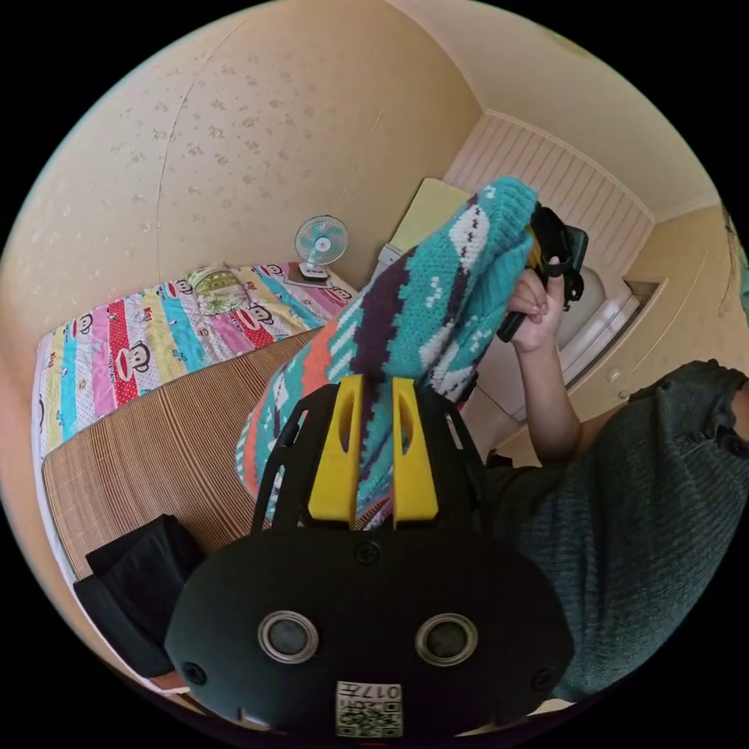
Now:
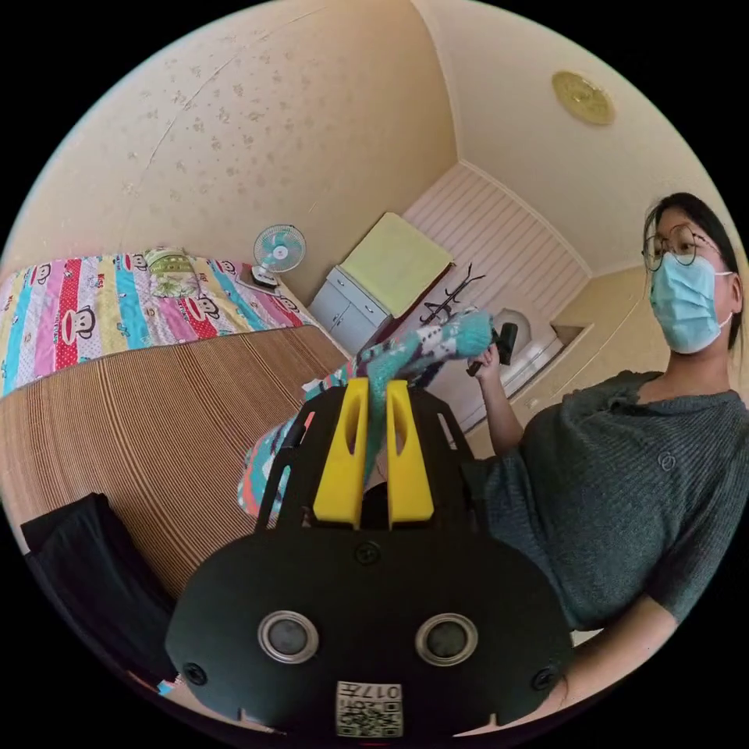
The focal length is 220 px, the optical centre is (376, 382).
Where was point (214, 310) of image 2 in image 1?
[268, 317]
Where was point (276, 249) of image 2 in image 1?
[318, 242]
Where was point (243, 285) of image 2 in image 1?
[293, 285]
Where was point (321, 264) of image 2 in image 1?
[369, 246]
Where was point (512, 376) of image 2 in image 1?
[589, 341]
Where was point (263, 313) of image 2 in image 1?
[317, 308]
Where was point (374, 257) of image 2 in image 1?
[423, 228]
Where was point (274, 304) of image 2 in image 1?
[327, 297]
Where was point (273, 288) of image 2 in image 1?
[324, 280]
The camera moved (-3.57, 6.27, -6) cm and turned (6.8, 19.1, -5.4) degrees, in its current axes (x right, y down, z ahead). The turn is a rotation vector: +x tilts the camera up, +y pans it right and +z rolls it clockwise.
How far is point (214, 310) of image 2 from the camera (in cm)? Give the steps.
Same point in image 1: (268, 317)
Lens distortion: too large to triangulate
Depth ~ 88.7 cm
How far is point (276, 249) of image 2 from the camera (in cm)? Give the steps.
Same point in image 1: (318, 242)
Lens distortion: too large to triangulate
Depth ~ 120.0 cm
